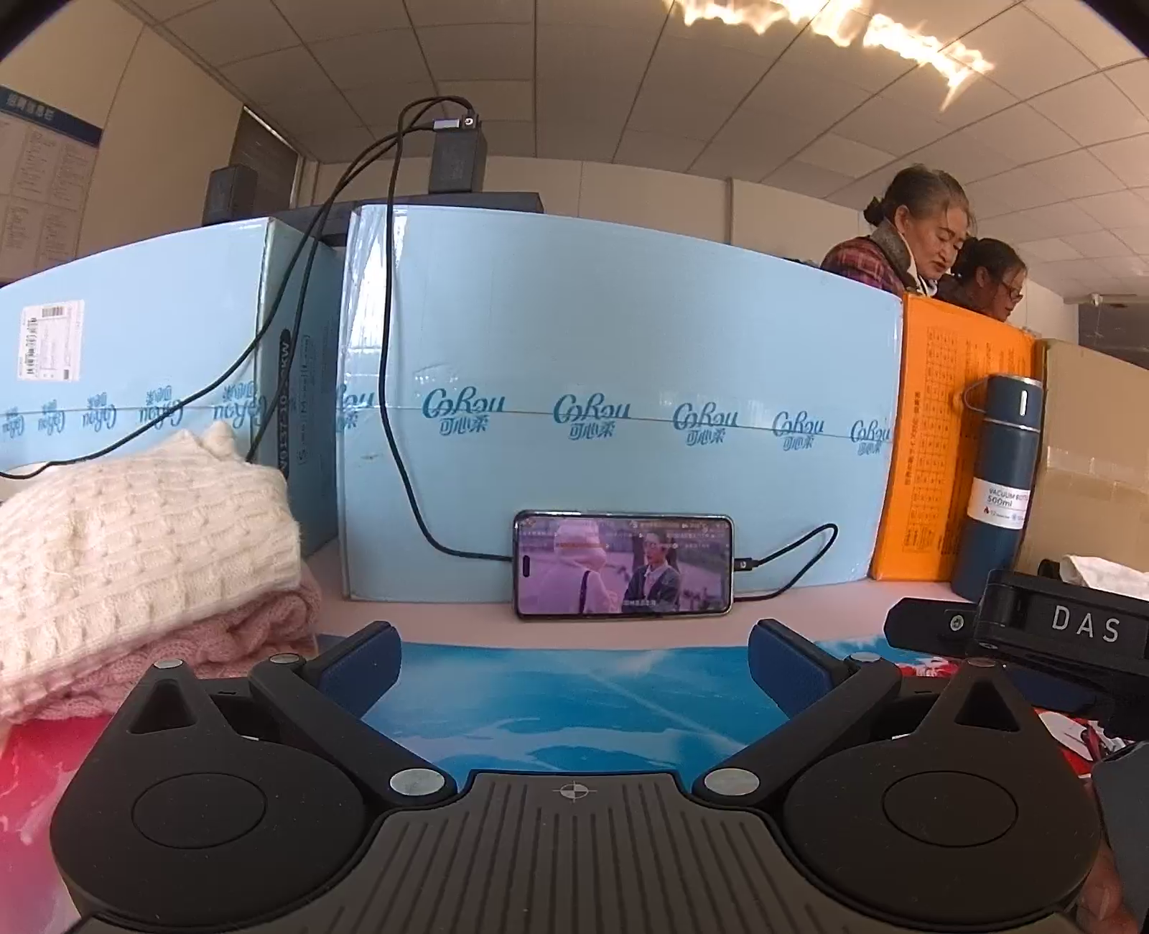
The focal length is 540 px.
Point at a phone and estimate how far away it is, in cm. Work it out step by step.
Pixel: (623, 565)
Edges: (624, 514), (624, 617)
Size in the image = 617 - 514 = 103 px
True size: about 7.3 cm
Depth = focal length * true size / size in the image = 540 * 7.3 / 103 = 38.3 cm
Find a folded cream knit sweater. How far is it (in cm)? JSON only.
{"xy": [123, 531], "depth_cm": 18.6}
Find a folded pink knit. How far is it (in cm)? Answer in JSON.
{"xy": [245, 626], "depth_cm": 21.3}
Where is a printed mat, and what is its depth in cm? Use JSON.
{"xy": [575, 705], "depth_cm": 26.0}
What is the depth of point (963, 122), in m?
1.82
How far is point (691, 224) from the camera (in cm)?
368.5
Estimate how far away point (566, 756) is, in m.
0.22
